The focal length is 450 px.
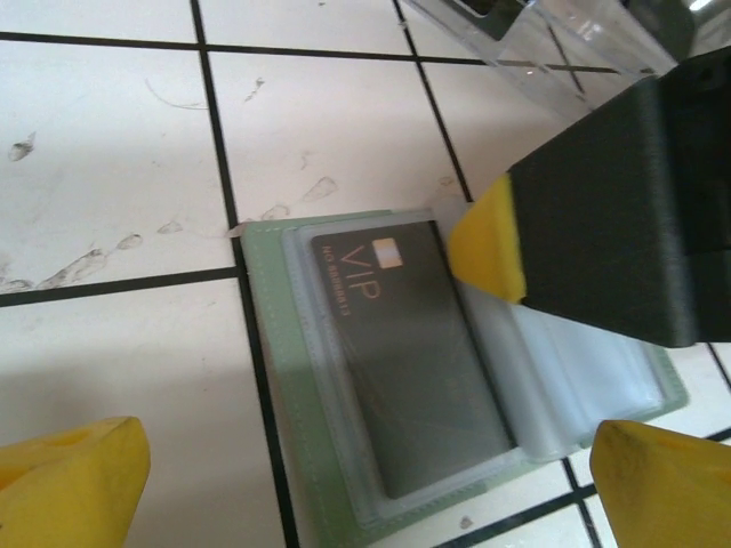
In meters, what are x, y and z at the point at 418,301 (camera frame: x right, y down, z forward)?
(0.020, 0.009, 0.161)

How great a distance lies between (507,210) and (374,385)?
6.9 centimetres

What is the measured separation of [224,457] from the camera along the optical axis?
130 millimetres

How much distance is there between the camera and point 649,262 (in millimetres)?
97

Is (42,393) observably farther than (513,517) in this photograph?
No

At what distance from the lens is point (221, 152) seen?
0.549 ft

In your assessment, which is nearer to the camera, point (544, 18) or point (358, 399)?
point (358, 399)

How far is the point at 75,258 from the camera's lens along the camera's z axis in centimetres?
13.8

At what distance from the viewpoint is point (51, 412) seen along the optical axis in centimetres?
12.1

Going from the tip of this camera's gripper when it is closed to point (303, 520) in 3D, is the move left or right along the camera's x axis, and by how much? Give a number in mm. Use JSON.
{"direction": "left", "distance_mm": 19}

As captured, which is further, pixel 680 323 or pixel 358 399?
pixel 358 399

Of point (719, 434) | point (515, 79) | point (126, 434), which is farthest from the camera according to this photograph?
point (515, 79)

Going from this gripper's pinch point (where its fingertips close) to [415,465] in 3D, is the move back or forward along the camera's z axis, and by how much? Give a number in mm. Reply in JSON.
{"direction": "forward", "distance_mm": 47}

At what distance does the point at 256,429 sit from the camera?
13.5cm

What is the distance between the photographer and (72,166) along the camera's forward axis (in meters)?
0.149

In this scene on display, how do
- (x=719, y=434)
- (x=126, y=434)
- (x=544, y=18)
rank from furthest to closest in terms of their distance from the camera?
(x=544, y=18) → (x=719, y=434) → (x=126, y=434)

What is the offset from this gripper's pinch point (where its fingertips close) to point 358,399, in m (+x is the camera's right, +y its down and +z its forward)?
(-0.003, 0.004, 0.049)

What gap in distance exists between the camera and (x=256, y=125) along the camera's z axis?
177 mm

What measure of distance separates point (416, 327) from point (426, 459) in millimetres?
43

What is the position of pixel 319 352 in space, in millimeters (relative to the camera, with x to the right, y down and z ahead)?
(-14, 25, 149)

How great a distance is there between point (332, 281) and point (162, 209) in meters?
0.062

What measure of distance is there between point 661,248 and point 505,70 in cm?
17.4

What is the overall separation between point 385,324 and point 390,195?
5.7 centimetres

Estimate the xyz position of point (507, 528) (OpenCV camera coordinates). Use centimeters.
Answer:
(4.7, 8.2, 14.6)

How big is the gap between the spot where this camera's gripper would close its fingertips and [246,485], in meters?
0.056

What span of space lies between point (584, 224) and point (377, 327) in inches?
2.90

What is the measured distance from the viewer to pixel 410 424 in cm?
14.4
